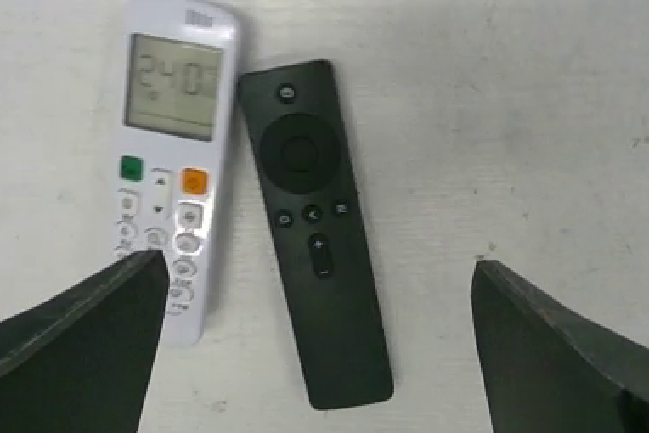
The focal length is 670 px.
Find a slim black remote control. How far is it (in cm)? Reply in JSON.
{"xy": [291, 106], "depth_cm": 26.1}
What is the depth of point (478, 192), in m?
0.276
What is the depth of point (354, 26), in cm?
26.4
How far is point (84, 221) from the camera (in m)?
0.298
